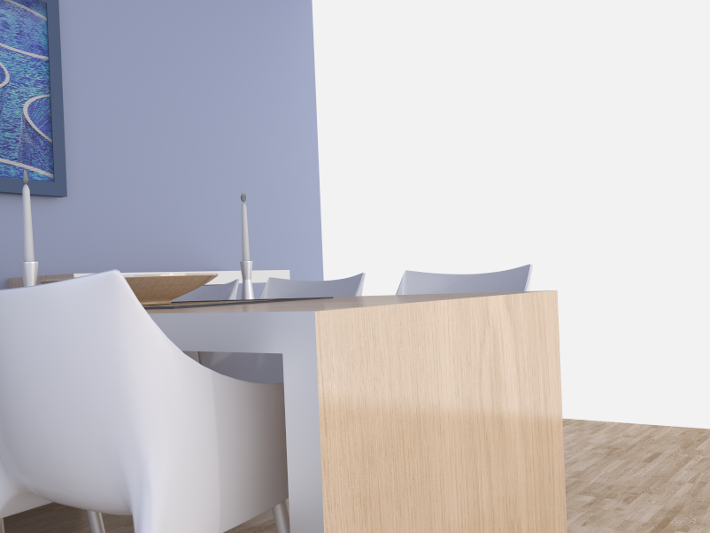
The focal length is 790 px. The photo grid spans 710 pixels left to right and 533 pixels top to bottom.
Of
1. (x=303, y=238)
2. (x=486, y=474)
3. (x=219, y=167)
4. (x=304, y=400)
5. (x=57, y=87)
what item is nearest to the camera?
(x=304, y=400)

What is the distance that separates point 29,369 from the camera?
1.17m

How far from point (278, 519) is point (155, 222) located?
2.79 m

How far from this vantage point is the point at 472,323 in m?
1.63

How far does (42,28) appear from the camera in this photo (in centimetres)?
340

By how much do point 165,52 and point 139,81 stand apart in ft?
0.83

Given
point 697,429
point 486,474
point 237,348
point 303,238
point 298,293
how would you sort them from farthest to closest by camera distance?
point 303,238 > point 697,429 > point 298,293 > point 486,474 > point 237,348

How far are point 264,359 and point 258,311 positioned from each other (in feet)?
5.12

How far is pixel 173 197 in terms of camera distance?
4049mm

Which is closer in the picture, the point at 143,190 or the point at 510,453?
the point at 510,453

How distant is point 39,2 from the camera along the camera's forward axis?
3.39 m

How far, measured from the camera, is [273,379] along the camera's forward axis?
9.10 feet

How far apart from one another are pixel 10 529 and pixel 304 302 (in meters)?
1.44

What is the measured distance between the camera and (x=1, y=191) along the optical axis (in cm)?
320

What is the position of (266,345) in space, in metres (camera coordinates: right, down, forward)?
(-0.14, 0.13, 1.26)

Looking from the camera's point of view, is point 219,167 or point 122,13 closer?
point 122,13

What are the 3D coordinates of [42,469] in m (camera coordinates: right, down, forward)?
(-0.50, 0.32, 1.22)

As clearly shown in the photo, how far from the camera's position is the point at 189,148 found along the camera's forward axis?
13.6 ft

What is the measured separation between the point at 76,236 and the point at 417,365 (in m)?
2.55

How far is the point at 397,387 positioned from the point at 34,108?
2.59 meters

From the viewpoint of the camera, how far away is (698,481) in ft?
9.25

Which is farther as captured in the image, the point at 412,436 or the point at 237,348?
the point at 412,436

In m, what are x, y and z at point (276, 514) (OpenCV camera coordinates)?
(-0.14, 0.44, 1.38)
